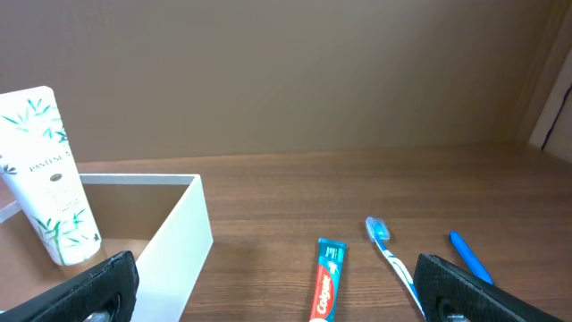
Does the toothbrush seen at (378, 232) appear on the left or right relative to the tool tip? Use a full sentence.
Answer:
The side of the gripper that the toothbrush seen at (378, 232) is on is the right.
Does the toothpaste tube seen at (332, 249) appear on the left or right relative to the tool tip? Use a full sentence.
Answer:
The side of the gripper that the toothpaste tube is on is the right.
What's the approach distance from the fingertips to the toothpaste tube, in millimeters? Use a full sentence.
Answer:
In the gripper's forward direction, the gap from the tips to the toothpaste tube measures 201 mm.
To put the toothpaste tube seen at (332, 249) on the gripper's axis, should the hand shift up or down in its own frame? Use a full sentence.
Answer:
In the gripper frame, pointing straight at the toothpaste tube seen at (332, 249) requires the gripper to move down.
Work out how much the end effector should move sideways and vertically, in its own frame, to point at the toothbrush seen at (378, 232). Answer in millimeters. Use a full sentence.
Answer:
Aligning the claw with the toothbrush seen at (378, 232) in the gripper's frame takes 121 mm right and 168 mm down.
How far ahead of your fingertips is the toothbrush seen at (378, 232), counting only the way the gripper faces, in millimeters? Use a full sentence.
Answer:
The approach-axis offset between the TCP and the toothbrush seen at (378, 232) is 230 mm.
